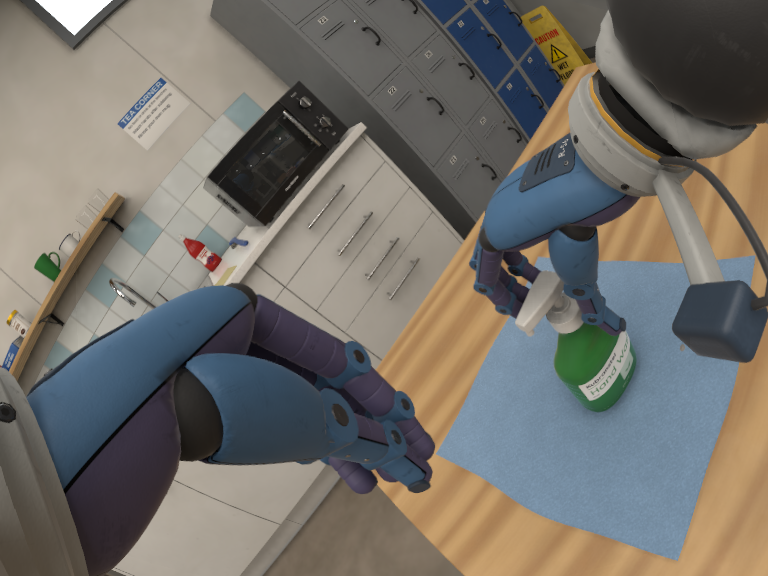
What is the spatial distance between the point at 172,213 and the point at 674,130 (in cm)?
185.6

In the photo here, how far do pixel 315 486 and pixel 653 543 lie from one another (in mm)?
1596

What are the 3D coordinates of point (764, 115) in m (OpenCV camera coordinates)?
(0.121, -0.055, 0.073)

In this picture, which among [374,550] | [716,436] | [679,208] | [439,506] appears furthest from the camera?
[374,550]

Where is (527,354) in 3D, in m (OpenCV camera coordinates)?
(0.171, 0.079, 0.442)

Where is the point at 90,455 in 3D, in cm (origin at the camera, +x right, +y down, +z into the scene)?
(-4.9, 2.8, 4.9)

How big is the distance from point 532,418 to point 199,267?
1677mm

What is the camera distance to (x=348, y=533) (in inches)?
53.75

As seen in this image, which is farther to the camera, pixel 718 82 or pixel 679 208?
pixel 679 208

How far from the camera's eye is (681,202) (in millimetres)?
112

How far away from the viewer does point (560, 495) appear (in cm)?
30.5

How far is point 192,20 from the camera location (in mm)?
1452

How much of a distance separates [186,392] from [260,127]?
1.27 m

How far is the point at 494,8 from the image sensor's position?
68.75 inches

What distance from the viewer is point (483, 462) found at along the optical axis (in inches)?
15.36

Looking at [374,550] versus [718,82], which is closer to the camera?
[718,82]

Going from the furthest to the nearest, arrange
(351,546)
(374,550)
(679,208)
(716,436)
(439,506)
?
(351,546)
(374,550)
(439,506)
(716,436)
(679,208)

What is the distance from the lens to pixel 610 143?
0.423 ft

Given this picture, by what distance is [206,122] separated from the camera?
1599mm

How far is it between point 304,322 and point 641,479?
31.5cm

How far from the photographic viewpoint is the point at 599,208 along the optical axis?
161 millimetres

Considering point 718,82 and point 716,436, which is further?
point 716,436

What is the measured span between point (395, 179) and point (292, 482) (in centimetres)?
128.3
